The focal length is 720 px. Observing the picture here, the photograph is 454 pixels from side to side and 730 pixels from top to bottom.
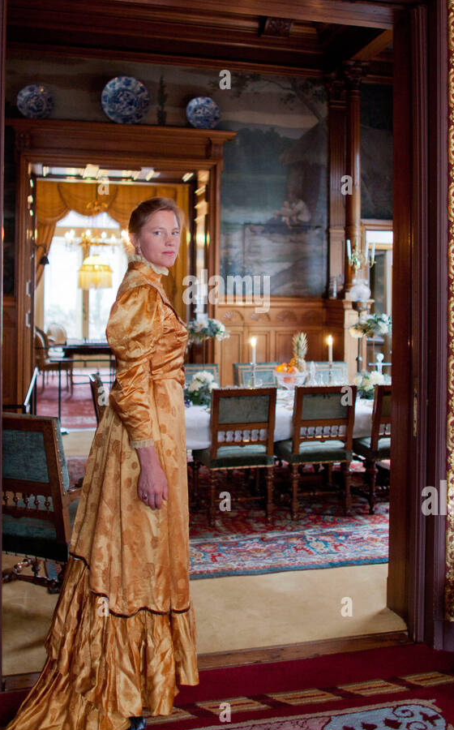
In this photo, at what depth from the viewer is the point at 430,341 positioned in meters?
3.04

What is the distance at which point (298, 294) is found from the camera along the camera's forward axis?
29.4 ft

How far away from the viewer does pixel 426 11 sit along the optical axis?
3.03 m

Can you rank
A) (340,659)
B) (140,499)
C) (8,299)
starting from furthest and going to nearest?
(8,299) → (340,659) → (140,499)

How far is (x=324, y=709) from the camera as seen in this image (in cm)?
261

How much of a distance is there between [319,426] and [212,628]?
189 centimetres

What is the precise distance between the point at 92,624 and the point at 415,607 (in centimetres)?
146

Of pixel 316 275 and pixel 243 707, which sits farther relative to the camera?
pixel 316 275

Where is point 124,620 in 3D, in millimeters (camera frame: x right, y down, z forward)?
(-327, 812, 2352)

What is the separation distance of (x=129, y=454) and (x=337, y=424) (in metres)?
2.83

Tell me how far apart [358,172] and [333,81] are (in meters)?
1.14

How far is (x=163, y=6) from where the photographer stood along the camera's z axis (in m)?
7.44

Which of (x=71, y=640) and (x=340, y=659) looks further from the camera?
(x=340, y=659)

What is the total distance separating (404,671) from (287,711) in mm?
575

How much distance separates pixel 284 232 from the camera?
8.83m

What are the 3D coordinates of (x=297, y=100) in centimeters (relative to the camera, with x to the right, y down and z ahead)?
(86, -325, 873)

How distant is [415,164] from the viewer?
3083mm

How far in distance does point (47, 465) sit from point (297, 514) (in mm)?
2446

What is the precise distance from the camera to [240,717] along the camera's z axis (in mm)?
2562

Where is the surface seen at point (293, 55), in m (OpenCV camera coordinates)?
(0.80, -3.68, 8.44)

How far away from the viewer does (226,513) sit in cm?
520

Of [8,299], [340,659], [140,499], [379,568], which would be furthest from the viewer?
[8,299]
